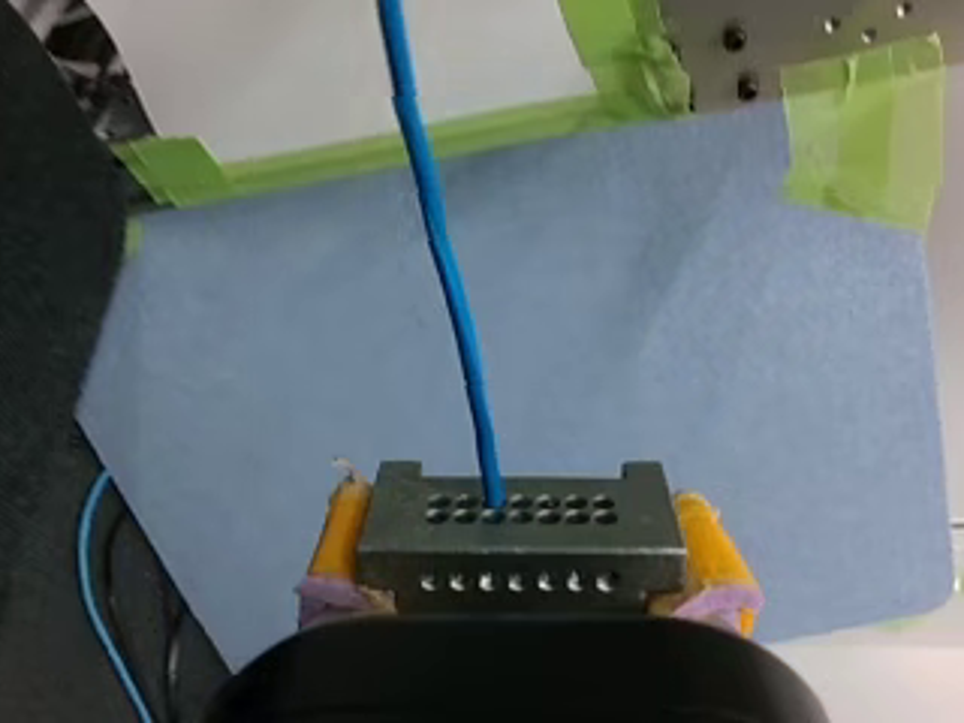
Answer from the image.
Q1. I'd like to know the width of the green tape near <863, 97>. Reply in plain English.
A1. In reality, the green tape near <863, 97> is 2.8 in wide.

